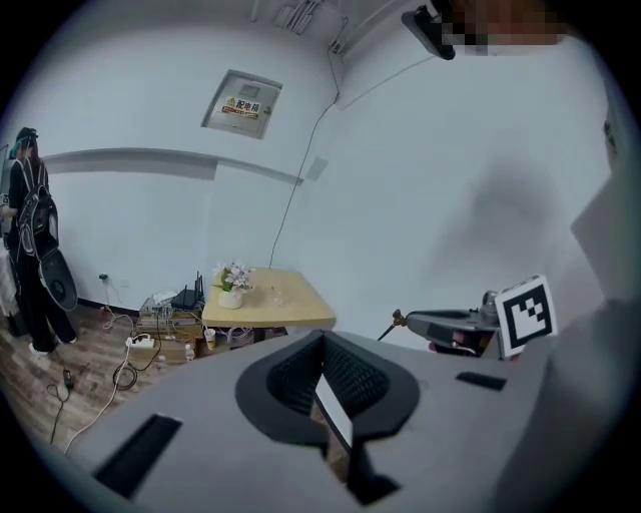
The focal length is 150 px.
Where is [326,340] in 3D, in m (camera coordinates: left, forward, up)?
(-0.003, 0.099, -0.059)

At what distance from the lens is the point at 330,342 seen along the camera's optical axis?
0.314ft

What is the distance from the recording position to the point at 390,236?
0.584 metres

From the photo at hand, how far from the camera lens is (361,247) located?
0.719m

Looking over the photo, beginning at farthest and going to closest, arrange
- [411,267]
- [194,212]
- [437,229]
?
[194,212] > [411,267] > [437,229]

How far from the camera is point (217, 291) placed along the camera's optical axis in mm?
668

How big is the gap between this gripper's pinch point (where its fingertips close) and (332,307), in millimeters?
794

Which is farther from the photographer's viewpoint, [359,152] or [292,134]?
[292,134]

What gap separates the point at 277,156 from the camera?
3.360 feet

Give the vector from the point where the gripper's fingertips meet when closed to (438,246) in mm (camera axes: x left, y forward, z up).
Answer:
(-370, 308, 83)

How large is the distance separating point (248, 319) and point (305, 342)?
1.952ft

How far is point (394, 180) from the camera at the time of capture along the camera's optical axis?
0.578 metres

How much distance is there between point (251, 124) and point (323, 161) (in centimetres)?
64.2

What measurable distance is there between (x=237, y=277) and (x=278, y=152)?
3.254 ft

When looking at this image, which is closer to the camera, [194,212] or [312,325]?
[312,325]

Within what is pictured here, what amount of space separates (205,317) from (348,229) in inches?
30.76

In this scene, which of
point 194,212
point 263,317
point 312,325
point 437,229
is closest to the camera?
point 437,229

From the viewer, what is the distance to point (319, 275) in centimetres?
101.0

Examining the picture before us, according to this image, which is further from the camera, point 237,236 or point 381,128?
point 237,236

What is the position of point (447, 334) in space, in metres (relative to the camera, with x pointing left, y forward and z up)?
(-0.157, 0.144, -0.097)

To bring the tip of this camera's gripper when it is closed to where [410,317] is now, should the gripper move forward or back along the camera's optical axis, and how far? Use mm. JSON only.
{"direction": "forward", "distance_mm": 89}

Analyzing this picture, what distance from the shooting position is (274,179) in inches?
43.86

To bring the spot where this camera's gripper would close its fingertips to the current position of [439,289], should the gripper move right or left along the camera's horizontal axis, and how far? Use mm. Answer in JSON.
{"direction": "right", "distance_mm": 364}

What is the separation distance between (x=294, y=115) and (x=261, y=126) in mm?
286

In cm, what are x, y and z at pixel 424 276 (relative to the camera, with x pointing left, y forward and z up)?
(-34.6, 45.0, -6.7)

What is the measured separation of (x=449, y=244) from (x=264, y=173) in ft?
4.067

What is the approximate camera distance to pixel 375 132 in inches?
26.68
